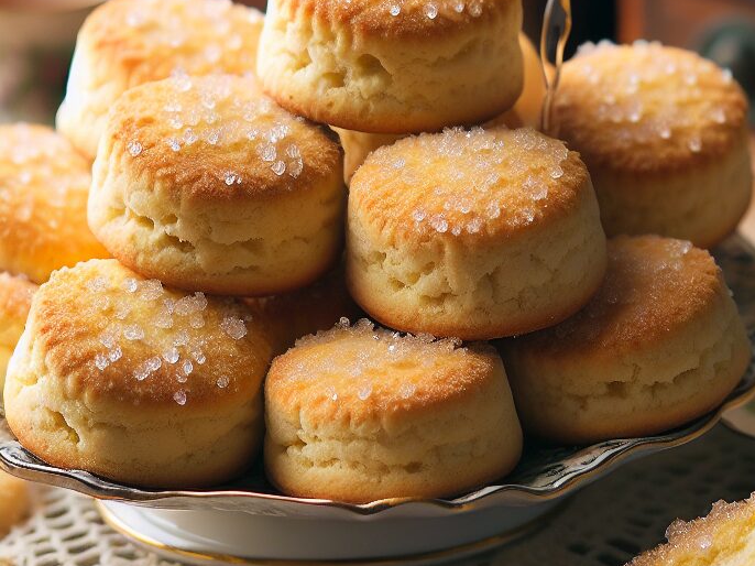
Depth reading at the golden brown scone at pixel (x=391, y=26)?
64.5 cm
